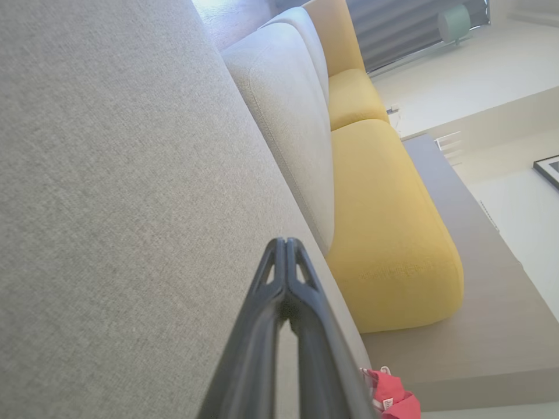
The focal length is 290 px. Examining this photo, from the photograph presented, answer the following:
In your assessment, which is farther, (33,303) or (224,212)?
(224,212)

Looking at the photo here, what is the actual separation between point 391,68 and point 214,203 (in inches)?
141.72

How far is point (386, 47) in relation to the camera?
130.31 inches

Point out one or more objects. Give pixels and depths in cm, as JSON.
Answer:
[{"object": "garment", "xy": [391, 398], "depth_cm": 47.8}, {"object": "yellow cushion", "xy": [382, 232], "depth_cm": 88.1}]

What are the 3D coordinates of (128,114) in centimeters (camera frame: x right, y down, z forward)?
(-10.0, -6.3, 19.0)

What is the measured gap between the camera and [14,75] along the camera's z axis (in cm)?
13.4

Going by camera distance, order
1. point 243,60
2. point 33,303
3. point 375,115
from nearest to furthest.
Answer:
point 33,303
point 243,60
point 375,115

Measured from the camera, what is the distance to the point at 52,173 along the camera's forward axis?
137 mm

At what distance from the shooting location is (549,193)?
1371 mm

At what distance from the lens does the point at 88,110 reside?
164 mm

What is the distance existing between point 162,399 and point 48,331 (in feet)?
0.248

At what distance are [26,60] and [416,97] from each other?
2656mm

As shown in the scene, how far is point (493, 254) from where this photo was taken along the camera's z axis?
99.1 centimetres

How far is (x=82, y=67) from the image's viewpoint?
0.553 feet

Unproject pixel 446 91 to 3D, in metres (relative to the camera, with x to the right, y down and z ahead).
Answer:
(1.281, -0.907, 2.173)

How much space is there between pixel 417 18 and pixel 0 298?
4026mm

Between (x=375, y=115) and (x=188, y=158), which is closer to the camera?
(x=188, y=158)

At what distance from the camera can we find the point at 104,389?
13.3 cm
